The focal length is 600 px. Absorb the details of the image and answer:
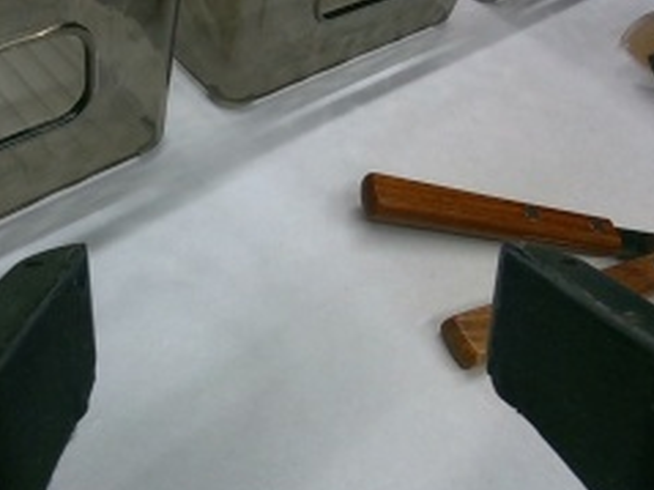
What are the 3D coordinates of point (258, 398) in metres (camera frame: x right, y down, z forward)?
(-0.019, 0.042, 0.162)

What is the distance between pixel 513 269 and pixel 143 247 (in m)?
0.119

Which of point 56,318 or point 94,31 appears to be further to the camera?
point 94,31

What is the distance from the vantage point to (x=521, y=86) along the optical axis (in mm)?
294

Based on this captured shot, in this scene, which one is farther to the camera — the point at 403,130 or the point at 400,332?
the point at 403,130

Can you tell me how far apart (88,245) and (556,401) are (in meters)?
0.137

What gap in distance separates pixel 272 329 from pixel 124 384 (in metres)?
0.046

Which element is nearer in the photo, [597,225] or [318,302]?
[318,302]

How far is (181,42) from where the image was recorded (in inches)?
8.81

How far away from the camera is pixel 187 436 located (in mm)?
150

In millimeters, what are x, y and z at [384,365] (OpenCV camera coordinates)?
(16, 36, 181)

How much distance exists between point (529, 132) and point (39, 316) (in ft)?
0.801

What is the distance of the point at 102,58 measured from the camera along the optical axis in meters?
0.154

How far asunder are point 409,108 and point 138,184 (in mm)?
124

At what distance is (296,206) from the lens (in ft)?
0.683

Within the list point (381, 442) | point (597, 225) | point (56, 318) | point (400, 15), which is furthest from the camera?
point (400, 15)

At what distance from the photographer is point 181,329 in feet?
0.549

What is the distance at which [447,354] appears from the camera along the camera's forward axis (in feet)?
0.623

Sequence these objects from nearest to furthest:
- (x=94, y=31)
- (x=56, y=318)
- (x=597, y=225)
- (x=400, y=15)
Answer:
(x=56, y=318), (x=94, y=31), (x=597, y=225), (x=400, y=15)

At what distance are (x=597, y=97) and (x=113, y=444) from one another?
0.275 meters

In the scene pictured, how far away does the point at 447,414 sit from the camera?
17.7 cm

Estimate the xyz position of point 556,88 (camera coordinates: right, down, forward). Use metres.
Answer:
(0.109, -0.075, 0.302)

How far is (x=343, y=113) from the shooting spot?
246mm
